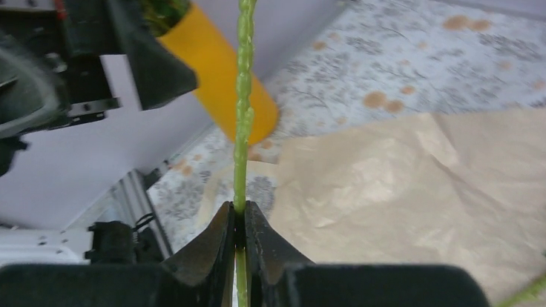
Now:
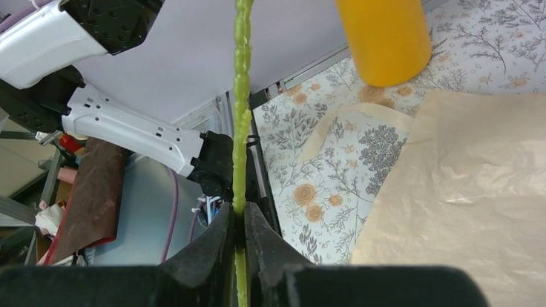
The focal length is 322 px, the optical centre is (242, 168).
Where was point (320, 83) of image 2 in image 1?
[200, 153]
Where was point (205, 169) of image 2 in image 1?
[102, 258]
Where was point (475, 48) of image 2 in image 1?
[307, 102]
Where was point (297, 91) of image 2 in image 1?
[183, 164]
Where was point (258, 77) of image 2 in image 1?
[145, 160]
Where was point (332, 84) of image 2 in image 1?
[211, 151]
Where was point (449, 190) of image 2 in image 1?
[317, 216]
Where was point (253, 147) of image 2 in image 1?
[152, 224]
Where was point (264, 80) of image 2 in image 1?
[153, 161]
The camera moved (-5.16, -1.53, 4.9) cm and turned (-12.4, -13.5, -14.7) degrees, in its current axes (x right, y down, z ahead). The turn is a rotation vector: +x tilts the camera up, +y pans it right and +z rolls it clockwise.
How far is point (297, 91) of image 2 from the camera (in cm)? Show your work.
Match in image 1: (183, 164)
Lens distortion: small
Corrected for the turn = (183, 164) rotated by (12.4, 13.5, 14.7) degrees = (270, 89)
Disparity in x = 270 - 297 = -27 px
Pixels from centre = 270 - 242 = 28 px
Depth = (focal length · move right - pixels from centre · move ahead) / disparity = (322 · (-5.16) - 28 · 4.9) / (-27) = (-1661.52 - 137.2) / (-27) = -1798.72 / (-27) = 66.6 cm
